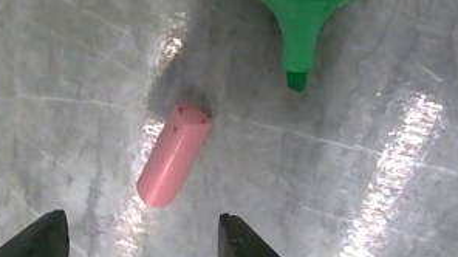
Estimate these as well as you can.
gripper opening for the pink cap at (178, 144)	12 mm
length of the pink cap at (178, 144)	33 mm
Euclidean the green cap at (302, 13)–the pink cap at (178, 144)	52 mm
